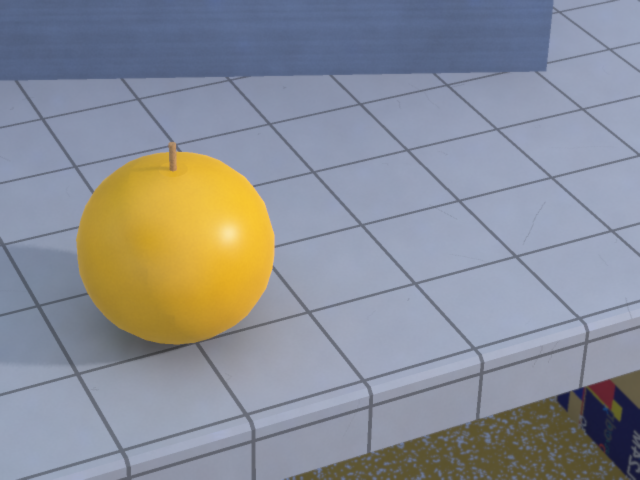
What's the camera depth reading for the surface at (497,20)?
75.6 centimetres from the camera.
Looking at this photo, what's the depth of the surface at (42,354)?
Estimated at 58.6 centimetres.
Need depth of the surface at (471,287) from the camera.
Somewhere near 62.5 centimetres.
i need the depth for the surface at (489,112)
The surface at (489,112) sits about 73.8 centimetres away.
